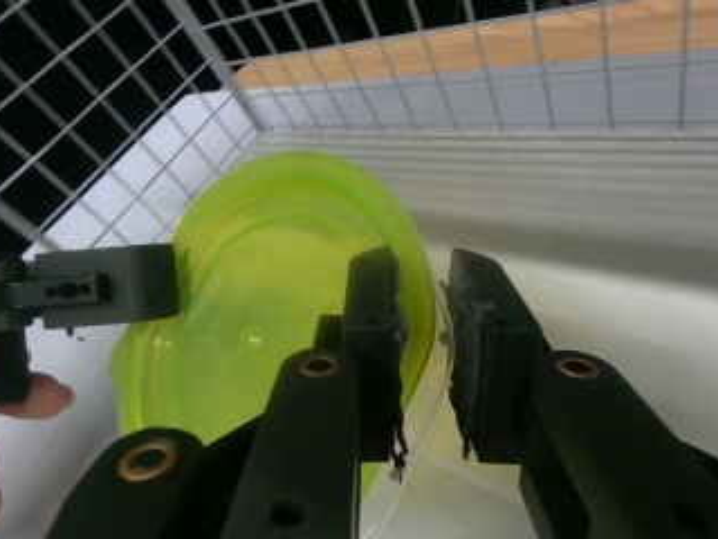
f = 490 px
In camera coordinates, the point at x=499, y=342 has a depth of 0.073 metres.
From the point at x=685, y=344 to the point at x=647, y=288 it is 0.022 metres.
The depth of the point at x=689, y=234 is 0.160 metres.
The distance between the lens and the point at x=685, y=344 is 0.140 metres.
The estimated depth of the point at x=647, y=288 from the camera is 0.156 metres.
